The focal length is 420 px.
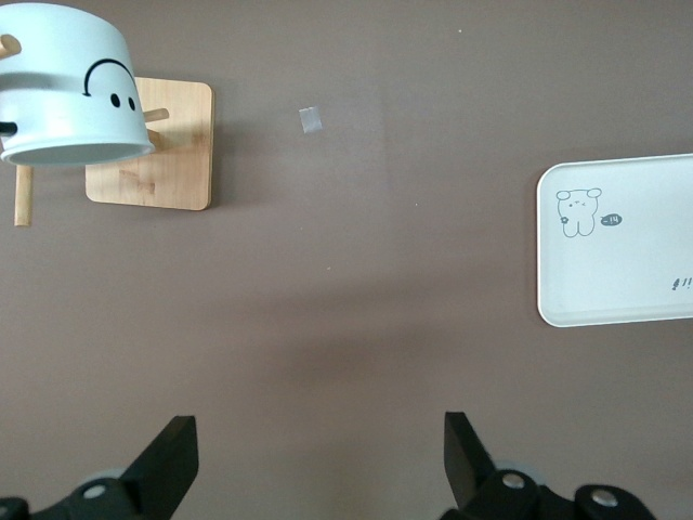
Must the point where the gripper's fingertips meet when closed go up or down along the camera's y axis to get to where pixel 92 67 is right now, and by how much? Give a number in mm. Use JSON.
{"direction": "up", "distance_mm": 191}

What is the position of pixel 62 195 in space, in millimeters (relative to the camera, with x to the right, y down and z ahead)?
(-382, -92, 552)

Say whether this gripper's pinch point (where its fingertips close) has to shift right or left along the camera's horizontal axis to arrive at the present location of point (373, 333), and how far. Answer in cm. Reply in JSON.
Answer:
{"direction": "right", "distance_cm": 4.2}

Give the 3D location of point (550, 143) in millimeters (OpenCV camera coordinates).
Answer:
(260, -157, 540)

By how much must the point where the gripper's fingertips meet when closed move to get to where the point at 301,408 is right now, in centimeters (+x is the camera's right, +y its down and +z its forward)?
(-5.9, 14.3, 43.1)

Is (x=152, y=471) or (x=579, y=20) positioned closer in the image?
(x=152, y=471)

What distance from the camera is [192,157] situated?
0.533 metres

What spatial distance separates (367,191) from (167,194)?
26.0 cm

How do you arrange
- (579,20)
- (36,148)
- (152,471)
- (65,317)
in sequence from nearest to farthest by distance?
(152,471) → (36,148) → (579,20) → (65,317)

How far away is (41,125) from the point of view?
0.854 feet

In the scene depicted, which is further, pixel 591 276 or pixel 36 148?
pixel 591 276

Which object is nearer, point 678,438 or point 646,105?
point 646,105

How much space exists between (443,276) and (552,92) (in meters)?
0.272

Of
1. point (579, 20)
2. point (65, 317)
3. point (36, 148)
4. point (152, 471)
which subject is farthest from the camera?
point (65, 317)

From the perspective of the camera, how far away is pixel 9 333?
1.902ft

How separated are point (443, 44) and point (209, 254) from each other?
0.404 m

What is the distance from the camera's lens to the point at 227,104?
1.750 feet

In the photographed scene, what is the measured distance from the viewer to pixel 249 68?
1.728 ft

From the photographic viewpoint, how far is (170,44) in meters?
0.522

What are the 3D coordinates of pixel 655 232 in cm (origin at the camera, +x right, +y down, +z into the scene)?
(40.8, -4.3, 55.5)

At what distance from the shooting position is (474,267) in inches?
22.21

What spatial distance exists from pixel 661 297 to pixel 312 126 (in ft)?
1.721

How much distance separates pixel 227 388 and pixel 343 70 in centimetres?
45.5

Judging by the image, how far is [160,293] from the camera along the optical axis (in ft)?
1.872

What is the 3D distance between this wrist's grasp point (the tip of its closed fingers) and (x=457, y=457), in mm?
55

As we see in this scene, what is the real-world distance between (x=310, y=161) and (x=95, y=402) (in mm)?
457

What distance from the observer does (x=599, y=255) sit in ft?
1.838
